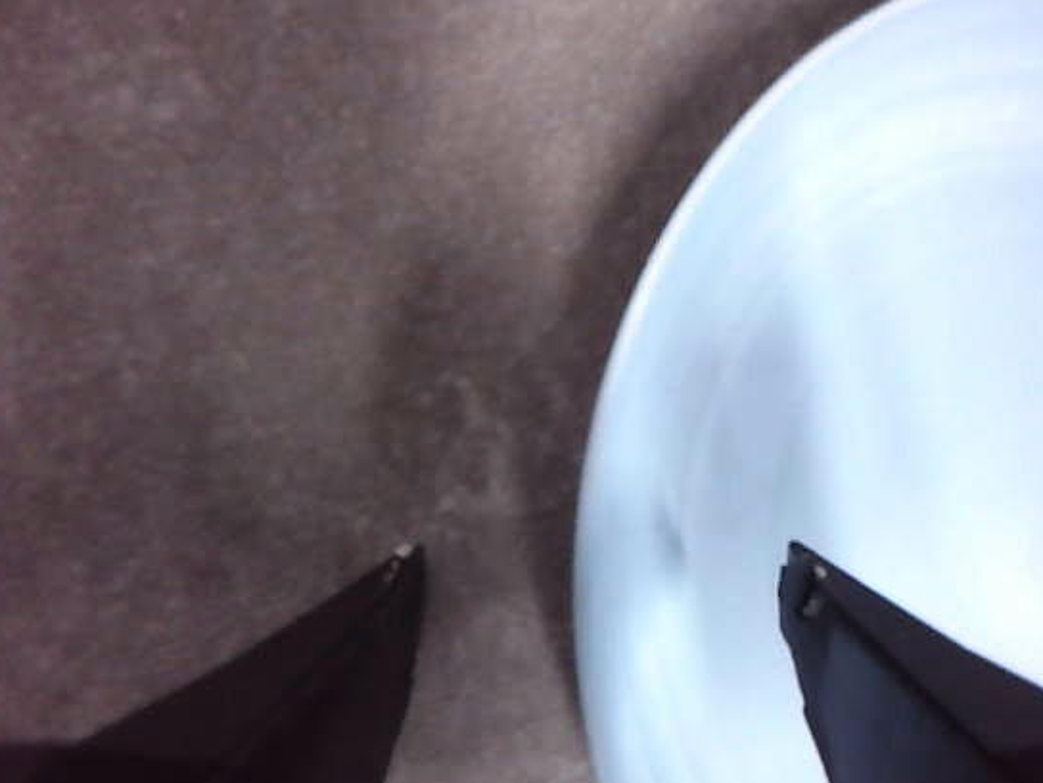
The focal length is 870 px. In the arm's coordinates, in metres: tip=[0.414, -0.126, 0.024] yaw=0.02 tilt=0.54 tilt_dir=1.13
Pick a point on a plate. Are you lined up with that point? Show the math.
Plate: pixel (909, 344)
Spot straight below the gripper: (595, 572)
Error right in the image ≈ 0.064 m
Error up in the image ≈ 0.040 m
Image right, in the arm's axes = (cos(yaw), sin(yaw)) = (cos(0.02), sin(0.02)) = (1.000, 0.020)
Image up, in the arm's axes = (-sin(yaw), cos(yaw)) = (-0.020, 1.000)
Move = error right × image right + error up × image up = 0.064 × (1.000, 0.020) + 0.040 × (-0.020, 1.000) = (0.063, 0.041) m
Target = tip + move = (0.414, -0.126) + (0.063, 0.041) = (0.477, -0.085) m
Length of the move = √(0.063² + 0.041²) = 0.075 m
Lined up (within 0.02 m)? 0.075 ≥ 0.02, so no
